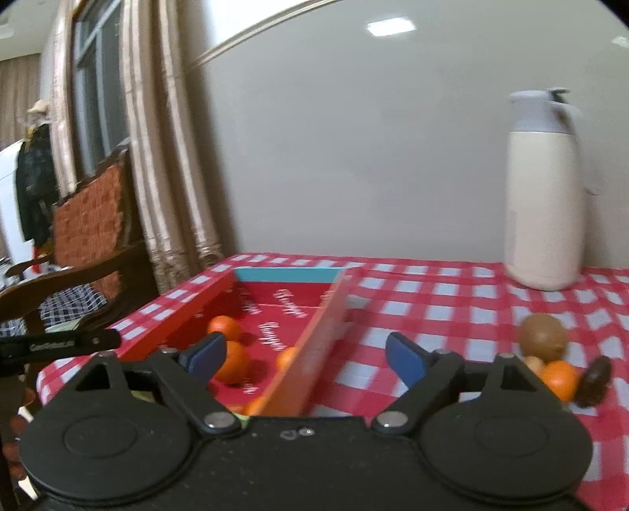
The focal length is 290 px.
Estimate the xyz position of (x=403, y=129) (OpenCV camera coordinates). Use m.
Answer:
(0.165, -0.235, 0.445)

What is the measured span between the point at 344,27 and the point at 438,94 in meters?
0.222

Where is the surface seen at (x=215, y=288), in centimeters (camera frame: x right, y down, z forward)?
(-11.9, 2.9, 36.9)

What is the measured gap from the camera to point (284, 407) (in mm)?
189

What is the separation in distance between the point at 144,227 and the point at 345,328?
612mm

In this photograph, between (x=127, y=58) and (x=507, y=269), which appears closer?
(x=507, y=269)

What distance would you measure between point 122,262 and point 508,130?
92.8 cm

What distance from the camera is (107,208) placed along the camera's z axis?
799 mm

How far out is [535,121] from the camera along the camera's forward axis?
23.8cm

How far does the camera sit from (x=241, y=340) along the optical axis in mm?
332

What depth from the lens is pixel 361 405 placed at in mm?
219

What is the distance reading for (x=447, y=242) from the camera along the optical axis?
1.564 ft

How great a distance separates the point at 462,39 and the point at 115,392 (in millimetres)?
571

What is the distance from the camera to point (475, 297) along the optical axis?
329 millimetres

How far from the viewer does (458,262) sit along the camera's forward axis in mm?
430

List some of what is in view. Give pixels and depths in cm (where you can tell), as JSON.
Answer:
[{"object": "brown round fruit", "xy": [542, 335], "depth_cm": 18.5}, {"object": "dark oval fruit", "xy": [595, 381]}, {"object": "red-and-white checked table", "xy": [432, 298], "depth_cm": 35.1}, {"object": "shallow red cardboard box", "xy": [322, 334], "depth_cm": 26.4}]

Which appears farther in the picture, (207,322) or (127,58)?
(127,58)

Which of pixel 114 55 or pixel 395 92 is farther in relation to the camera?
pixel 114 55
